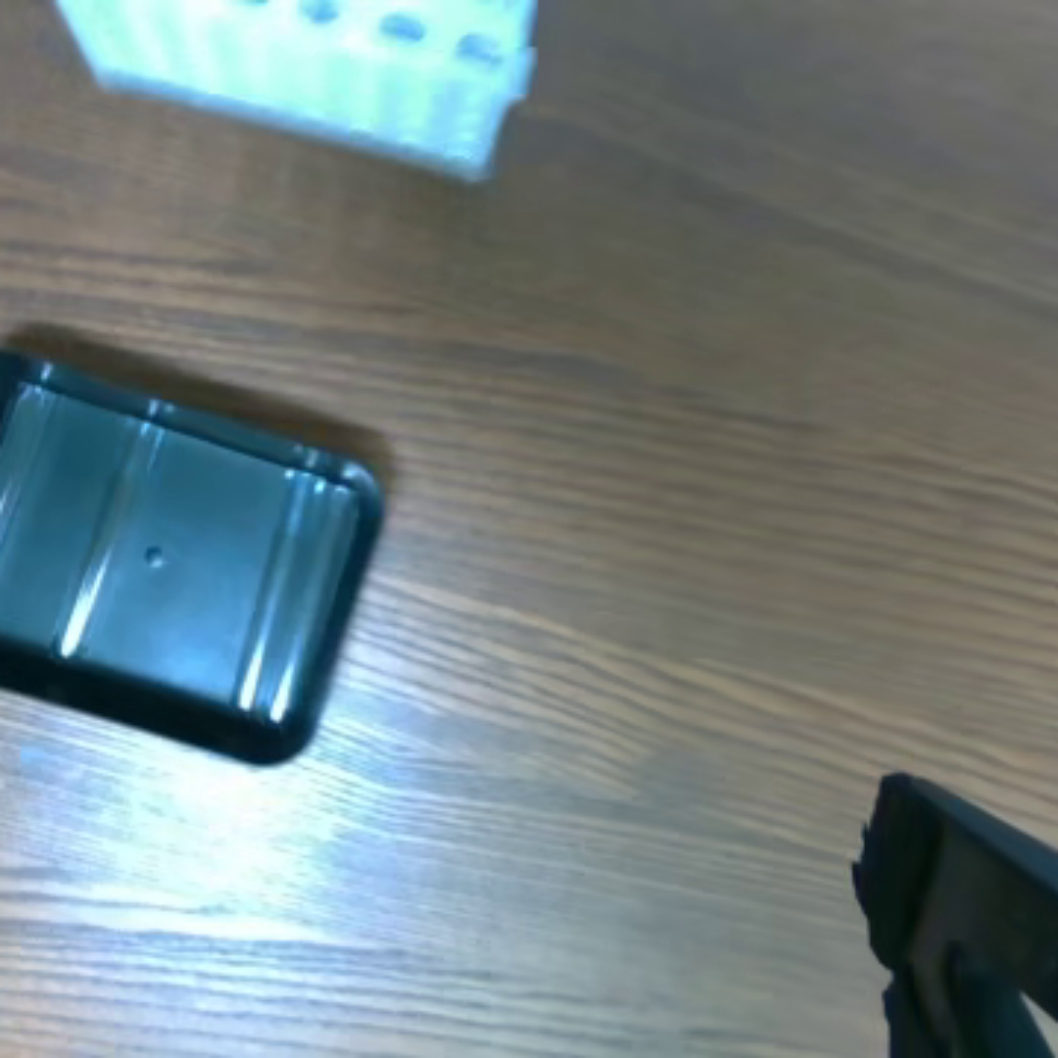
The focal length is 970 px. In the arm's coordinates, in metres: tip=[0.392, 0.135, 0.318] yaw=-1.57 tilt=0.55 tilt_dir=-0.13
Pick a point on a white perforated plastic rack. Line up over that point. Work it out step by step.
White perforated plastic rack: pixel (380, 74)
Going straight down, the gripper lands at: (340, 639)
Error right in the image ~ 0.009 m
Error up in the image ~ 0.227 m
Image right, in the arm's axes = (cos(yaw), sin(yaw)) = (cos(-1.57), sin(-1.57)) = (0.001, -1.000)
Image up, in the arm's axes = (-sin(yaw), cos(yaw)) = (1.000, 0.001)
Move = error right * image right + error up * image up = 0.009 * (0.001, -1.000) + 0.227 * (1.000, 0.001) = (0.227, -0.009) m
New position = tip + move = (0.392, 0.135) + (0.227, -0.009) = (0.619, 0.126) m
Length of the move = sqrt(0.227**2 + (-0.009)**2) = 0.227 m
Lined up already (within 0.02 m)? 0.227 >= 0.02, so no
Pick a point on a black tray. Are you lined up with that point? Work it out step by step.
Black tray: pixel (139, 542)
Going straight down, the gripper lands at: (340, 639)
Error right in the image ~ -0.090 m
Error up in the image ~ 0.041 m
Image right, in the arm's axes = (cos(yaw), sin(yaw)) = (cos(-1.57), sin(-1.57)) = (0.001, -1.000)
Image up, in the arm's axes = (-sin(yaw), cos(yaw)) = (1.000, 0.001)
Move = error right * image right + error up * image up = -0.090 * (0.001, -1.000) + 0.041 * (1.000, 0.001) = (0.041, 0.090) m
New position = tip + move = (0.392, 0.135) + (0.041, 0.090) = (0.433, 0.225) m
Length of the move = sqrt(0.041**2 + 0.090**2) = 0.099 m
Lined up (within 0.02 m)? 0.099 >= 0.02, so no
